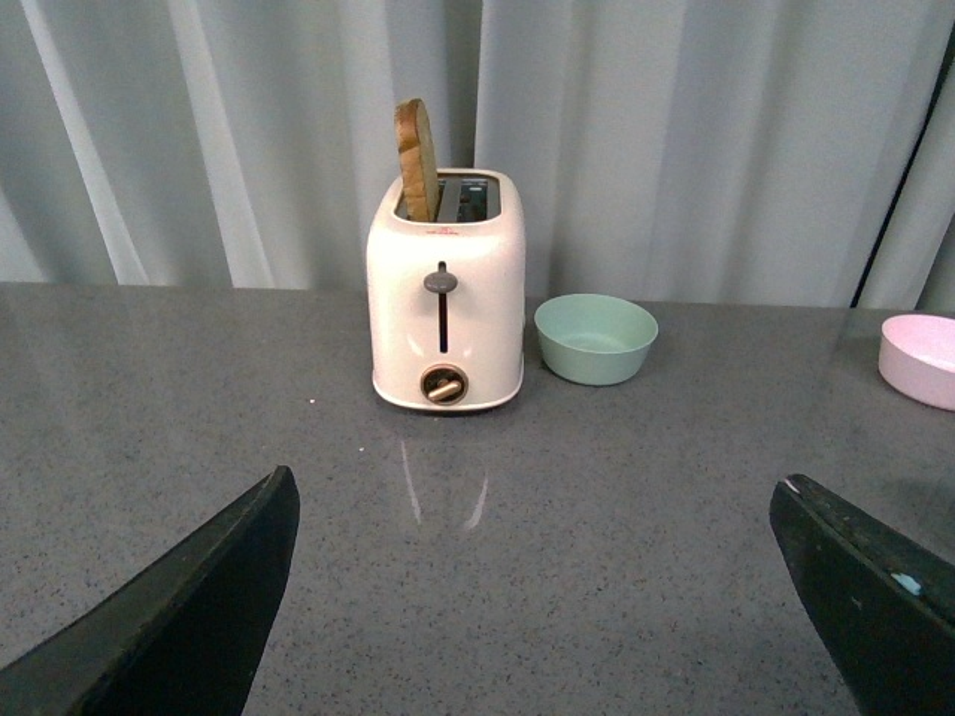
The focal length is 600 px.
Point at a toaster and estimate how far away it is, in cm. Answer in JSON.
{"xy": [445, 279], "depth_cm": 42.9}
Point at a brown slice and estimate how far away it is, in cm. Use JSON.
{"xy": [415, 148], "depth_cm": 47.8}
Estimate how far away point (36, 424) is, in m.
0.511
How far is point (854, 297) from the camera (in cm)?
76.4
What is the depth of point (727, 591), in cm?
37.2
